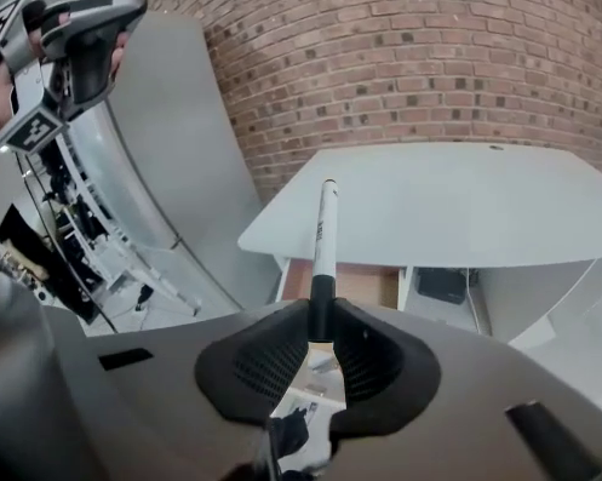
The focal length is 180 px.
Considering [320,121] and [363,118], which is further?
[320,121]

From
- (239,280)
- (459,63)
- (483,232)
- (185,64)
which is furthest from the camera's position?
(239,280)

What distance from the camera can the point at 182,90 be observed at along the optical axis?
1.555 ft

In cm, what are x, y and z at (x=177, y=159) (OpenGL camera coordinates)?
(-43.9, 26.6, -54.1)

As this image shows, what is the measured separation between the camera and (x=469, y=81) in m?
0.330

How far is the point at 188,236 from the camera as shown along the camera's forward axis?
2.055 feet

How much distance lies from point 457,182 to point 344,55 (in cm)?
58.5

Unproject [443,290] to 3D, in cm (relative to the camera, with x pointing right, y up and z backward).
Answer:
(71.4, -27.9, -77.2)

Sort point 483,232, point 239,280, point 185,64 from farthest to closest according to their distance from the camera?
1. point 239,280
2. point 185,64
3. point 483,232

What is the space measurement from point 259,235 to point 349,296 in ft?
0.938

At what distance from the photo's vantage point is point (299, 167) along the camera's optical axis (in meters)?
0.848

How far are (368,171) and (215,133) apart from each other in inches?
25.37

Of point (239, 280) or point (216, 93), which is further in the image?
point (239, 280)

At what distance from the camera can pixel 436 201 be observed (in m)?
0.306

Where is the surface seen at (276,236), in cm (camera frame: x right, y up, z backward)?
(-4.8, 0.7, -36.4)

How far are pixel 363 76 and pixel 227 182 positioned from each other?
711 mm

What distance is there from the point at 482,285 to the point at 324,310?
1109 mm

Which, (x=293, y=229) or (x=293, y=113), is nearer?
(x=293, y=229)

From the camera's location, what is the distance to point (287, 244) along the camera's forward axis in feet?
1.116

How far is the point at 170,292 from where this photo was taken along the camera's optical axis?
1.096 meters

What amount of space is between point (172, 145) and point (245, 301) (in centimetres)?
77.6

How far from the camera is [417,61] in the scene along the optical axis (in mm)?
365

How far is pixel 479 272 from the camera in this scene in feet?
2.400
